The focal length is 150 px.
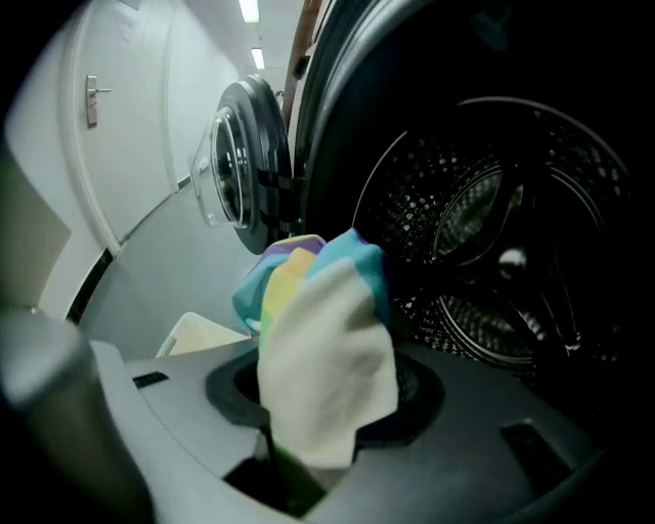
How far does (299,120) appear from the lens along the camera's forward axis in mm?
169

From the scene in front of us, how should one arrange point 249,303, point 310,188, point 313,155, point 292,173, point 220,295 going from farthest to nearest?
1. point 220,295
2. point 292,173
3. point 310,188
4. point 313,155
5. point 249,303

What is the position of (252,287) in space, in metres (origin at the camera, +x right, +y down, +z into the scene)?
(-0.058, 0.022, 0.111)

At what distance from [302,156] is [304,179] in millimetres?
42

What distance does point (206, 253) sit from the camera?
725 mm

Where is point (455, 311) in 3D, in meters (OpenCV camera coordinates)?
(0.397, 0.163, 0.385)

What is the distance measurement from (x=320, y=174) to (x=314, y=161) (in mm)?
19

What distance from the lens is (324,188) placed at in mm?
192

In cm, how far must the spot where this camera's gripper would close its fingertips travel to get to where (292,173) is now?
23.1

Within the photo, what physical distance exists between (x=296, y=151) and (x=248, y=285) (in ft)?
0.697

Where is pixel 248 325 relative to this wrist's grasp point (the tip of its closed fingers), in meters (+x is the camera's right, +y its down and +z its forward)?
(-0.057, 0.001, 0.004)

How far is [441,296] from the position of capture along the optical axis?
42.1cm

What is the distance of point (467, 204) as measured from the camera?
342mm

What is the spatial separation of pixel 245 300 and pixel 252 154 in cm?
24.5

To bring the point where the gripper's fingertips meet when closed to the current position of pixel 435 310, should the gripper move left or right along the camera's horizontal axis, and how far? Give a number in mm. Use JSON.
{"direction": "right", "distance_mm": 342}

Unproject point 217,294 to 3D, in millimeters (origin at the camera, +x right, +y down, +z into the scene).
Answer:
(-471, 150, 571)

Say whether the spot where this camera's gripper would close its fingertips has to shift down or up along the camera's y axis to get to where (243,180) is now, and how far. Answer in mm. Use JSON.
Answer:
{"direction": "up", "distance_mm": 203}

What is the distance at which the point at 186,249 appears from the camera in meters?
0.718

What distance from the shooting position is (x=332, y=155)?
0.490 ft

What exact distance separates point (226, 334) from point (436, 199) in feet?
2.324

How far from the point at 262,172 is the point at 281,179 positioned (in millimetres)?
42

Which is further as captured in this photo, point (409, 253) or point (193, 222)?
point (193, 222)

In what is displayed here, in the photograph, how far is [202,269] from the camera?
64.1 cm

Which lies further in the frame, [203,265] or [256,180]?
[203,265]

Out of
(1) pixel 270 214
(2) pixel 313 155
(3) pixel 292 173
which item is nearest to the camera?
(2) pixel 313 155

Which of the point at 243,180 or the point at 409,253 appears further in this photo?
the point at 409,253

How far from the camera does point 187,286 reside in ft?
1.835
